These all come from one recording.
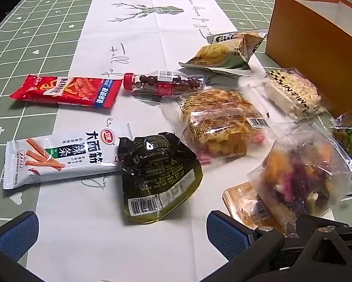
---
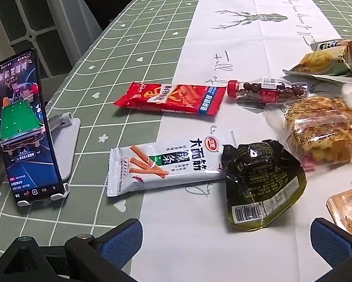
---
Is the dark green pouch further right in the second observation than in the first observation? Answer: yes
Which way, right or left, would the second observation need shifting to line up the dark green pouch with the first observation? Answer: left
